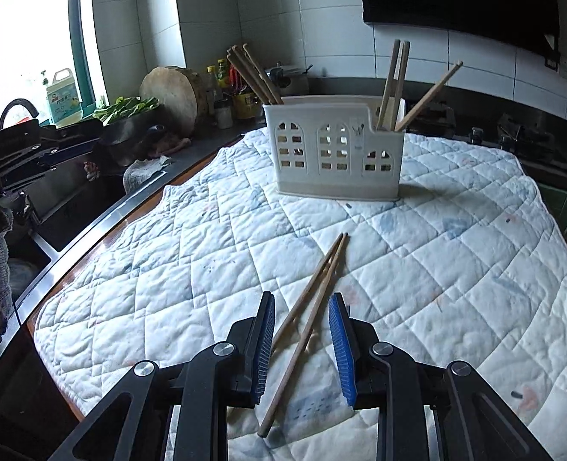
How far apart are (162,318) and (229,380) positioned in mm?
217

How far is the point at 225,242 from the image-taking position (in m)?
0.339

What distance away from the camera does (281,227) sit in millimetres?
346

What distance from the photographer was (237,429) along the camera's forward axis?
0.507 ft

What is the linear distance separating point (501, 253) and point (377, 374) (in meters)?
0.299

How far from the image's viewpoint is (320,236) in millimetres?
323

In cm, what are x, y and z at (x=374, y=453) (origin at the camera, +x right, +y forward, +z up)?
(6.0, 12.4, -15.3)

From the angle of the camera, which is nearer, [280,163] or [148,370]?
[148,370]

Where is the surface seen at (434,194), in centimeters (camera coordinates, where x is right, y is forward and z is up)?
(23.9, 36.7, 5.8)

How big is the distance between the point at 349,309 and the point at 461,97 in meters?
1.124

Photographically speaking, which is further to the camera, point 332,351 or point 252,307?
point 252,307

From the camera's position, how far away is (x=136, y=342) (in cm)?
22.6

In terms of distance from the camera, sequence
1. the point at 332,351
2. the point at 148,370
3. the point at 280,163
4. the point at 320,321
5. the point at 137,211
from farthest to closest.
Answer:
1. the point at 137,211
2. the point at 280,163
3. the point at 320,321
4. the point at 332,351
5. the point at 148,370

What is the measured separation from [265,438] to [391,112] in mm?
363

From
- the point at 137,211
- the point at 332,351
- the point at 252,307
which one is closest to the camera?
the point at 332,351

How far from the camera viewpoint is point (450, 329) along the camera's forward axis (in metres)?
0.191

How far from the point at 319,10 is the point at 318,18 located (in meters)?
0.043

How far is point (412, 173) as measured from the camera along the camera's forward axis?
1.403 ft

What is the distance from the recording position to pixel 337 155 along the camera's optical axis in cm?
34.6

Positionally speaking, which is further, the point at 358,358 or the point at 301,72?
the point at 301,72

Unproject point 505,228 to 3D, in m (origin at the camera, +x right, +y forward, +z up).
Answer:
(0.315, 0.277, 0.004)

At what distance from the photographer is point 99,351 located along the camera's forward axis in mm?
216

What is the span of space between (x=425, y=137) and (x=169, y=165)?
69.8 cm
